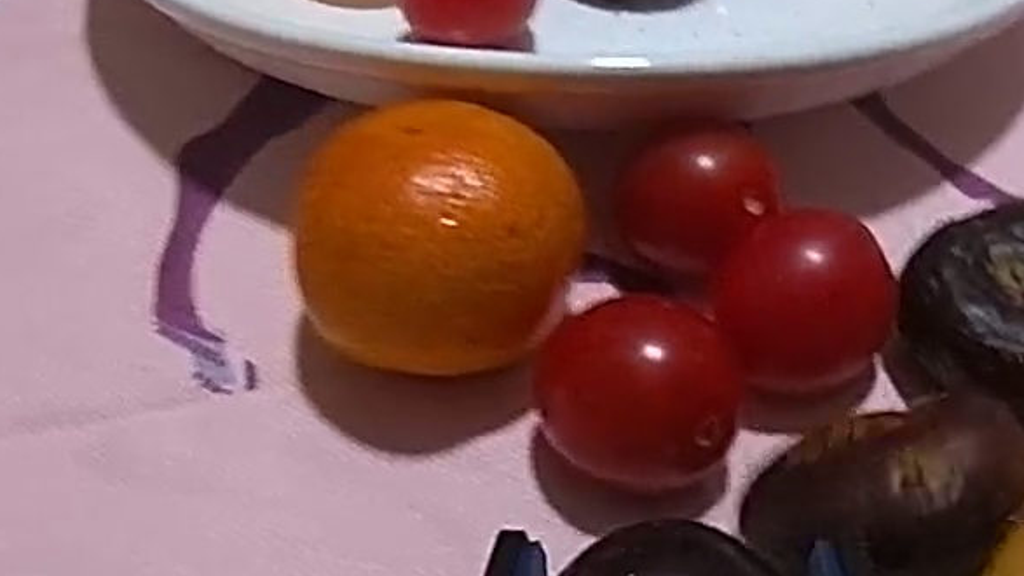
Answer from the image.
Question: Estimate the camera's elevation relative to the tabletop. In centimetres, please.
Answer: 14.2

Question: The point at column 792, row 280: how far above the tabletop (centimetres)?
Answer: 2.1

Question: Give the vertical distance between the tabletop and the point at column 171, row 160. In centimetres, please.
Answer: 0.0

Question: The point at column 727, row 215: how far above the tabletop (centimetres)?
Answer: 1.7

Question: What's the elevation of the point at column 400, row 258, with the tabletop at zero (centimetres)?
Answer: 3.0

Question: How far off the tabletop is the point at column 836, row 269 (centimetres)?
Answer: 2.1

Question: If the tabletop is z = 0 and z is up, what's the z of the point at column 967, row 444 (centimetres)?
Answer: 3.1

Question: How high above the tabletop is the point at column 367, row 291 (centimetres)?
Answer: 2.6

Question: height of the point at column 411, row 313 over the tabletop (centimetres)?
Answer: 2.4

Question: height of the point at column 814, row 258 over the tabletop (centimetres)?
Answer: 2.2

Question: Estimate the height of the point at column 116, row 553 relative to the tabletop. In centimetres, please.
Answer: 0.0

